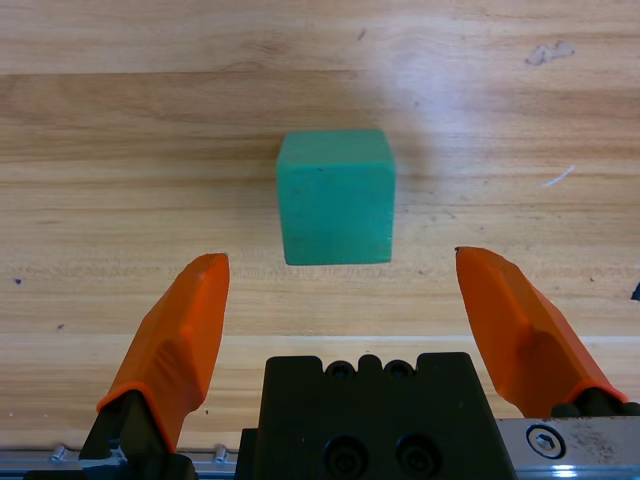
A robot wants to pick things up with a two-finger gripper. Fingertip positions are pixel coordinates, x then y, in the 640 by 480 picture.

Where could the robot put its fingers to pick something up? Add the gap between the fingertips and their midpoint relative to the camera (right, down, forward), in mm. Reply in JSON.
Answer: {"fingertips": [[259, 186], [411, 182]], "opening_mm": 63, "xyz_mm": [7, -24, 164]}

